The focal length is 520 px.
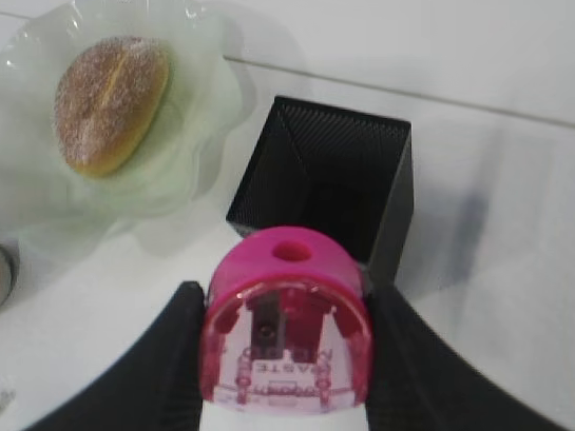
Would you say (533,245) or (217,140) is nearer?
(533,245)

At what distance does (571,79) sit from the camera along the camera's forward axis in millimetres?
345

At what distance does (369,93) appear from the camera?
0.38 meters

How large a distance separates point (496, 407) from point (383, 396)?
29 mm

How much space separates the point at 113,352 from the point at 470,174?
26.3cm

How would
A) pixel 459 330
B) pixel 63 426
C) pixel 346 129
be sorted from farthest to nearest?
pixel 459 330, pixel 346 129, pixel 63 426

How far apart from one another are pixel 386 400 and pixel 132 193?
32.9 cm

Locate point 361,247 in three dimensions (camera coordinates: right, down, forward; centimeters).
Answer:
(4.6, 2.0, 32.7)

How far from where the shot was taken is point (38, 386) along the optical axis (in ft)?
1.17

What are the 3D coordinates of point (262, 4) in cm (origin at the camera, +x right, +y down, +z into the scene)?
(-2.2, -18.0, 43.4)

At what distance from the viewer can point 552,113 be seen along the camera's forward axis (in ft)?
1.12

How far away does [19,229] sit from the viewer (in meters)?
0.34

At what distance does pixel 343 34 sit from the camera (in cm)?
40.3

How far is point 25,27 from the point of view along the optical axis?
0.40 meters

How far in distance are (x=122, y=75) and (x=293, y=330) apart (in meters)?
0.30

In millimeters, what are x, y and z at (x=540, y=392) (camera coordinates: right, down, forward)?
(135, 94, 284)

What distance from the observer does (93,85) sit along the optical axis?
14.13 inches

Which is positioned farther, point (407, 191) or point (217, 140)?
point (217, 140)

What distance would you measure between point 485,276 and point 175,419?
0.27 m

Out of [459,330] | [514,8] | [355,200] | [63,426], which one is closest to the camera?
[63,426]

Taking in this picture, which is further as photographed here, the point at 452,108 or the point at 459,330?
the point at 452,108

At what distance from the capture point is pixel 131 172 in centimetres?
39.7

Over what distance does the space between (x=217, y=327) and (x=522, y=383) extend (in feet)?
0.79
